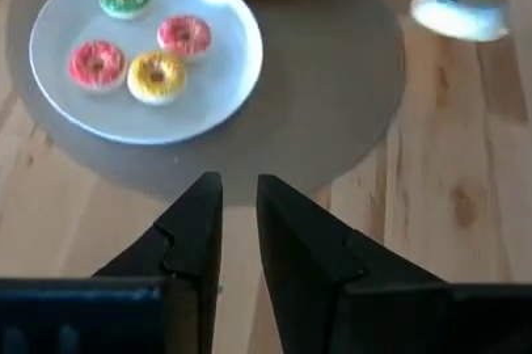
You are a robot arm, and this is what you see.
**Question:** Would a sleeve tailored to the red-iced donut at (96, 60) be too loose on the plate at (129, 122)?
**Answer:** No.

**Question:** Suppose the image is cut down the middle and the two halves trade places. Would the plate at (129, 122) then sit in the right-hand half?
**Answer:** Yes.

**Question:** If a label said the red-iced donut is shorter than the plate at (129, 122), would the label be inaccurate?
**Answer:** No.

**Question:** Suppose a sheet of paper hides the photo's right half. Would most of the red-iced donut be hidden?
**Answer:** No.

